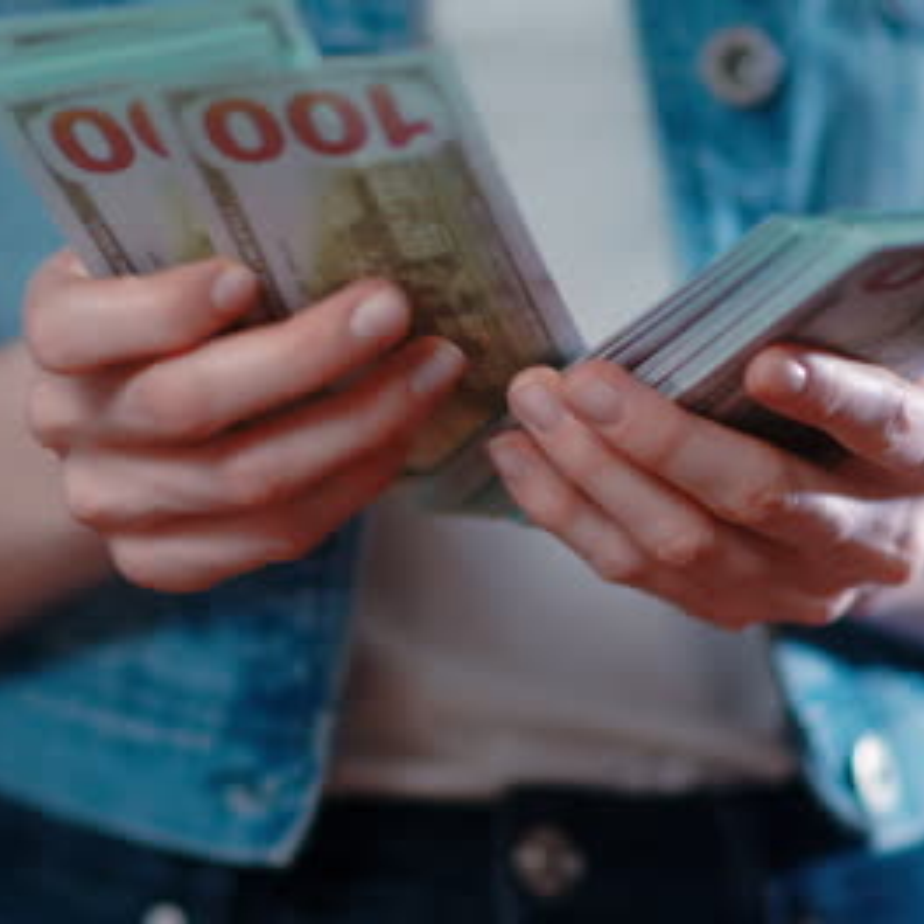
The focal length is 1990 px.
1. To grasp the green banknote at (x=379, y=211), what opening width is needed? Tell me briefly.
The green banknote at (x=379, y=211): about 5.5 centimetres.
